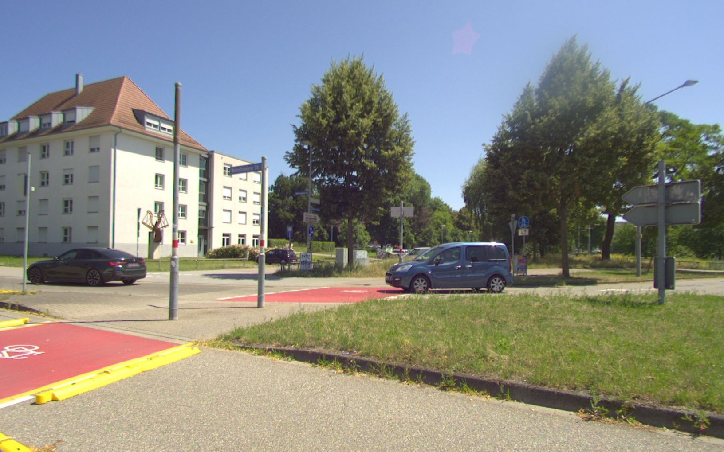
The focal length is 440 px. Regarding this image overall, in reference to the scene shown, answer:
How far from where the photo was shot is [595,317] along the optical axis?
9010 mm

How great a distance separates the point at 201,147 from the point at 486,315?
4521 cm

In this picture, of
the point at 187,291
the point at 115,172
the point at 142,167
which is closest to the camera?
the point at 187,291

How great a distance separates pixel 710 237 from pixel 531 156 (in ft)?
223

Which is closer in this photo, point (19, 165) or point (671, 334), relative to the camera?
point (671, 334)

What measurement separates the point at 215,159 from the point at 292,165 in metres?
29.7

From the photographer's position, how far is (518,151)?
23.4 meters

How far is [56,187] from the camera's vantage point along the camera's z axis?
42.2 meters

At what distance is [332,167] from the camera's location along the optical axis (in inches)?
956

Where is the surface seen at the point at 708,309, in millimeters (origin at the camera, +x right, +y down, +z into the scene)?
(7677, 1805, 10082)

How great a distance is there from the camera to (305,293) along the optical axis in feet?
51.3

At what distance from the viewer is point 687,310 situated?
9.87 m

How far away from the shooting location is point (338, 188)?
25148mm

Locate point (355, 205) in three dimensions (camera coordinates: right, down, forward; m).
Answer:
(-0.44, -1.14, 26.07)

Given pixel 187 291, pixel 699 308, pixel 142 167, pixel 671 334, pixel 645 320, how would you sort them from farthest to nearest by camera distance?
1. pixel 142 167
2. pixel 187 291
3. pixel 699 308
4. pixel 645 320
5. pixel 671 334

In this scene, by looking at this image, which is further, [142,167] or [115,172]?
[142,167]

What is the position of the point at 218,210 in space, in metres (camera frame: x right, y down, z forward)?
(-16.67, -1.70, 50.87)

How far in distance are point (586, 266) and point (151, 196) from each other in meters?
39.8

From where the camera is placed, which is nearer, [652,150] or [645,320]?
[645,320]

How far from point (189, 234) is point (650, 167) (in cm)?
4090

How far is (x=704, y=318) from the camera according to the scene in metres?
8.78

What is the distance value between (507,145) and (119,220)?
33093 millimetres

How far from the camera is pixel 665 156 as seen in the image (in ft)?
68.5
